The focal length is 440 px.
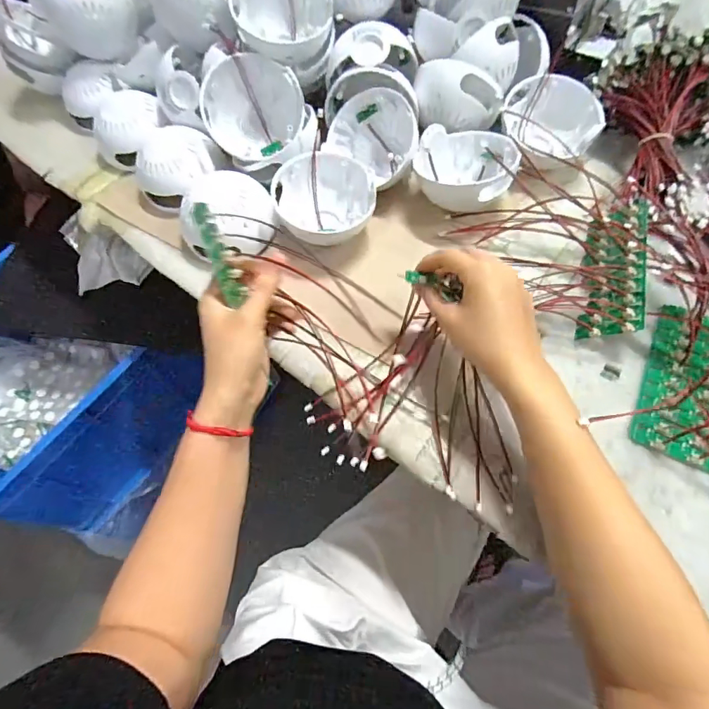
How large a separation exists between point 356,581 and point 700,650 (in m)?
0.334

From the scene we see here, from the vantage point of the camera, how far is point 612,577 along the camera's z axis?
306 mm

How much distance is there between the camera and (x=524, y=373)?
0.340 meters

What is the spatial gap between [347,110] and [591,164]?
0.321m

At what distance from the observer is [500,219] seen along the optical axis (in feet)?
1.663

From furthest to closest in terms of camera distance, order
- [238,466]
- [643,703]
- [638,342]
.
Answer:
[638,342] > [238,466] > [643,703]

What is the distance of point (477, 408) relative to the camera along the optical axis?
411 millimetres

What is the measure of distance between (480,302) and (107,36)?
605 millimetres

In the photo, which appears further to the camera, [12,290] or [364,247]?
[12,290]

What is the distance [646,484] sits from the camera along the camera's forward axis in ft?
1.297

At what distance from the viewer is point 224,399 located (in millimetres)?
351

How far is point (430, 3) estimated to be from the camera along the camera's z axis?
20.40 inches

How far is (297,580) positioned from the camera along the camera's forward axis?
532mm

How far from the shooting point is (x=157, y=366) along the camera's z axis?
79.6 cm

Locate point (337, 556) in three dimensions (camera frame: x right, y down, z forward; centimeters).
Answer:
(-2.0, 24.9, 54.0)

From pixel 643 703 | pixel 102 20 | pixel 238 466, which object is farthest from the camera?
pixel 102 20

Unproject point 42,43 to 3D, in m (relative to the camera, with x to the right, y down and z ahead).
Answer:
(-0.454, -0.453, 0.645)

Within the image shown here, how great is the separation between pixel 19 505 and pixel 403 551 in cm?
57.9

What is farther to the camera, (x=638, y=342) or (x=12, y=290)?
(x=12, y=290)

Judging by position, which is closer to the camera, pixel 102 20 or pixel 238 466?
pixel 238 466

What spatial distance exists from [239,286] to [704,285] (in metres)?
0.425

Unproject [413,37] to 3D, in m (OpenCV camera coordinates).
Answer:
(0.073, -0.385, 0.538)

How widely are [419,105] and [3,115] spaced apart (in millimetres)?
614
